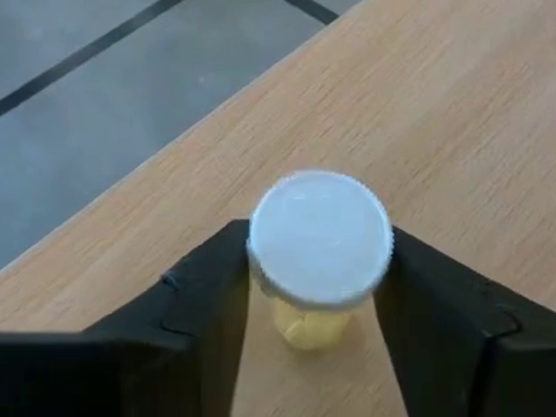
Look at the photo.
[request] How far away does the yellow medicine bottle sit from the point where this was shot? No need to be exact.
[reply] 8 cm from the camera.
